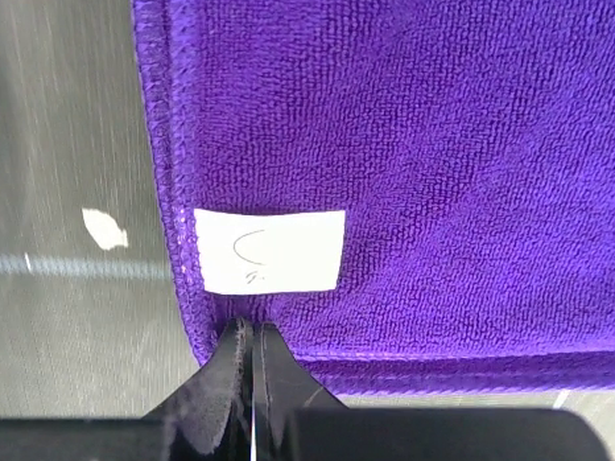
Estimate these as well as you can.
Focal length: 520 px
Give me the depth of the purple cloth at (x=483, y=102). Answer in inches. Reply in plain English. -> The purple cloth at (x=483, y=102) has a depth from the camera of 4.5 in.
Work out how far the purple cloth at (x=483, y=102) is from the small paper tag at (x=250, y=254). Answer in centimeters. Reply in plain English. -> From the purple cloth at (x=483, y=102) to the small paper tag at (x=250, y=254) it is 6.5 cm.
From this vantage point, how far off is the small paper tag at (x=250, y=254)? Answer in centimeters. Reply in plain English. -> The distance from the camera to the small paper tag at (x=250, y=254) is 13.3 cm.
